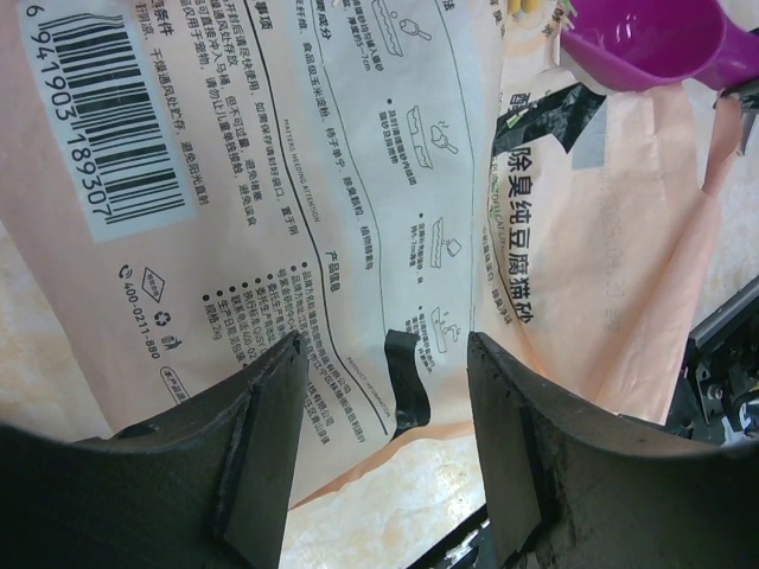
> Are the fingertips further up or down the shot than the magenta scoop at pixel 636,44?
In the shot, the fingertips appear further down.
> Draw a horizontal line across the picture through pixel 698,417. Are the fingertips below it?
No.
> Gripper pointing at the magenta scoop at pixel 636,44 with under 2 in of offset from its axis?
no
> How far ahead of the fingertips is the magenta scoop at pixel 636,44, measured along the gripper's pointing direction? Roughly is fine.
About 16 cm, forward only.
